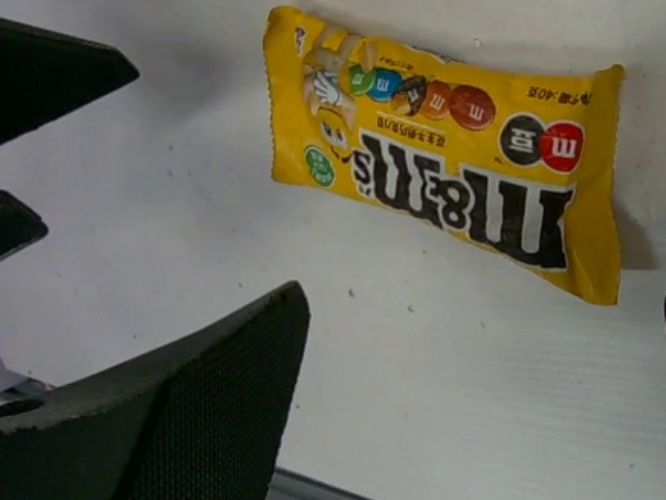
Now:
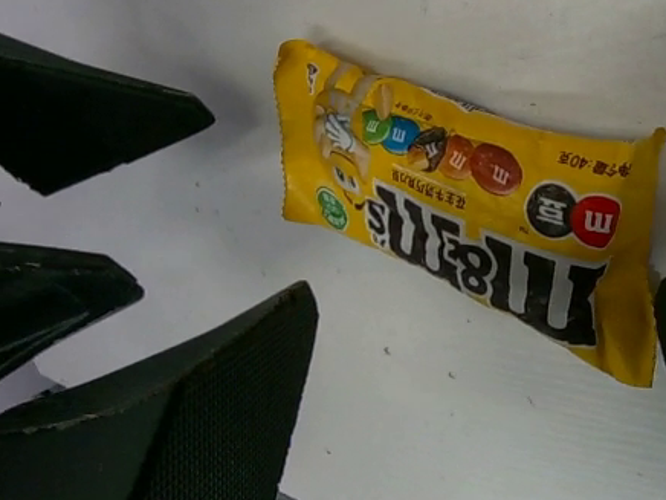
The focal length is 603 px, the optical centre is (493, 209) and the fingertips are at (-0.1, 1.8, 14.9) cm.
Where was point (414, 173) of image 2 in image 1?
[397, 118]
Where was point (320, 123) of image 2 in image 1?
[308, 81]
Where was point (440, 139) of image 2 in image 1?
[421, 85]
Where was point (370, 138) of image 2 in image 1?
[356, 90]
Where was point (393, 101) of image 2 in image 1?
[377, 56]
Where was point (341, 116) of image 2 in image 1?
[328, 73]
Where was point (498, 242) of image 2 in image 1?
[475, 174]
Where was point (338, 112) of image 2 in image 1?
[325, 69]
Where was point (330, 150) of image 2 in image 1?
[318, 106]
